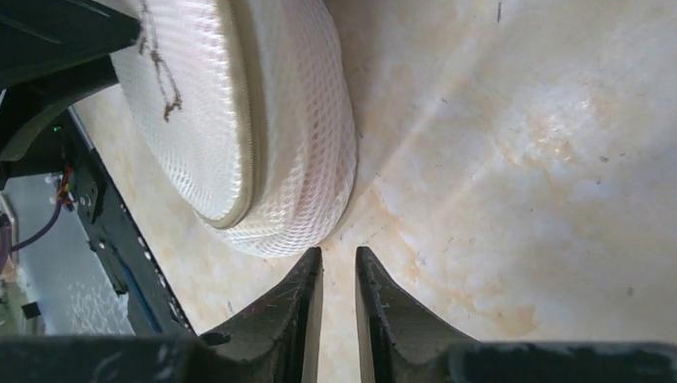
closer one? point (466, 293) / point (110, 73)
Between point (110, 73) and point (466, 293), the nearer to the camera turns out to be point (466, 293).
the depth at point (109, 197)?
As far as I can tell, point (109, 197) is 467 mm from the camera.
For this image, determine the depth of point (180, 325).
Point (180, 325) has a depth from the camera of 411 mm.
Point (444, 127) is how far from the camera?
Point (444, 127) appears at a camera distance of 184 mm.
